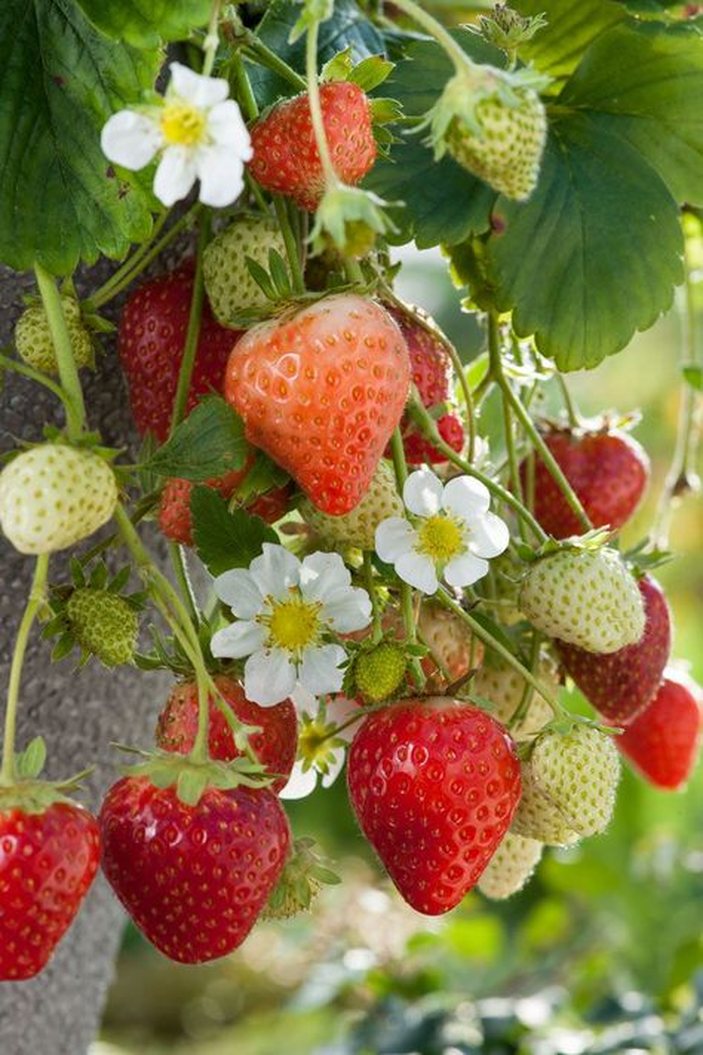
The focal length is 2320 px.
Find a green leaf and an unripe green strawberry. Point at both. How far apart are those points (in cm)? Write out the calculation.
Green leaf: at (586, 247), depth ≈ 49.2 cm
Unripe green strawberry: at (585, 600), depth ≈ 47.2 cm
Offset in the image plane ≈ 7.4 cm
Depth offset = 49.2 - 47.2 = 2.0 cm
Distance = sqrt(offset in the image plane^2 + depth offset^2) = sqrt(7.4^2 + 2.0^2) = 7.7 cm
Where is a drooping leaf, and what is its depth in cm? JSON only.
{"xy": [203, 444], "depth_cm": 43.0}
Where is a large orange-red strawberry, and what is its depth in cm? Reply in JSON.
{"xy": [324, 395], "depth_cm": 42.6}
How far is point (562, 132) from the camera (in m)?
0.502
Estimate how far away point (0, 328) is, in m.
0.480
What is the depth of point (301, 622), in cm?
44.8
